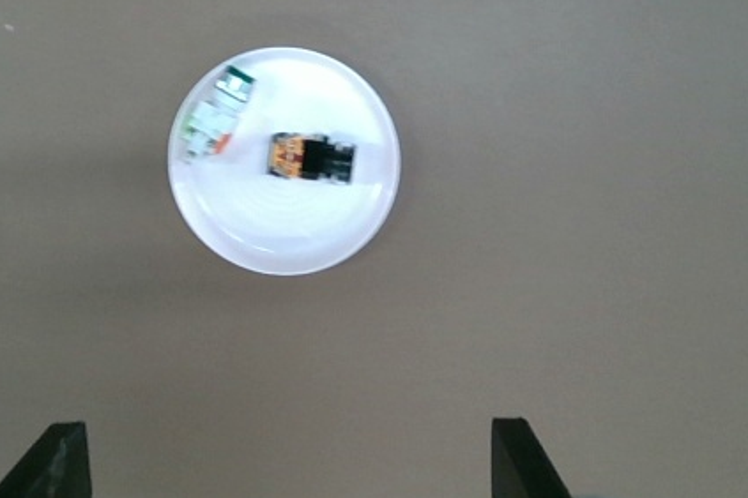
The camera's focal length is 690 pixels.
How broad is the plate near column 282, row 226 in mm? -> 185 millimetres
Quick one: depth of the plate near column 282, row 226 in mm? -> 571 millimetres
